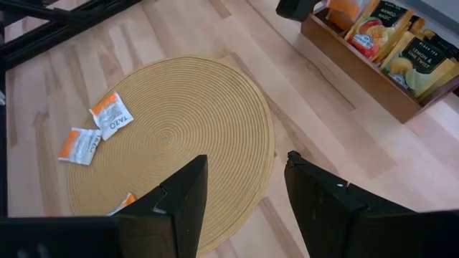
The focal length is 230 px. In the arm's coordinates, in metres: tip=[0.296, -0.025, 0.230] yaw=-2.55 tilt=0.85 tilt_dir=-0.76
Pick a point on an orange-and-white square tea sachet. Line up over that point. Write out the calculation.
Orange-and-white square tea sachet: pixel (112, 115)
Where the gripper would land: (278, 217)
Error right in the picture ~ -0.291 m
Error up in the picture ~ 0.181 m
Picture right, in the arm's axes = (cos(yaw), sin(yaw)) = (cos(-2.55), sin(-2.55)) = (-0.830, -0.558)
Picture up, in the arm's axes = (-sin(yaw), cos(yaw)) = (0.558, -0.830)
Move = error right * picture right + error up * picture up = -0.291 * (-0.830, -0.558) + 0.181 * (0.558, -0.830) = (0.343, 0.012) m
Target = tip + move = (0.296, -0.025) + (0.343, 0.012) = (0.639, -0.013) m
Distance to move = sqrt(0.343**2 + 0.012**2) = 0.343 m
Lined up to begin with (within 0.02 m)? 0.343 >= 0.02, so no
